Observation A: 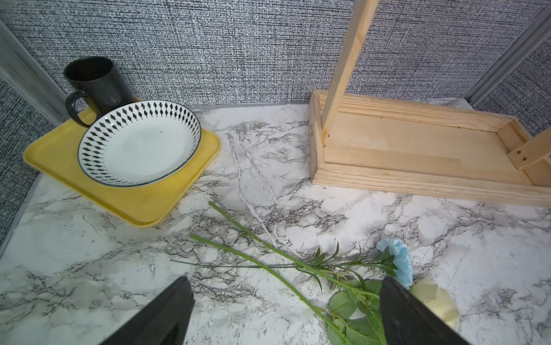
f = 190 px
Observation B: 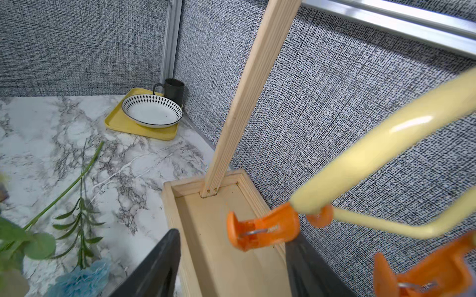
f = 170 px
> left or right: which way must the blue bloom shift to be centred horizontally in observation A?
left
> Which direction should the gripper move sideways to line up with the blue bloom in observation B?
left
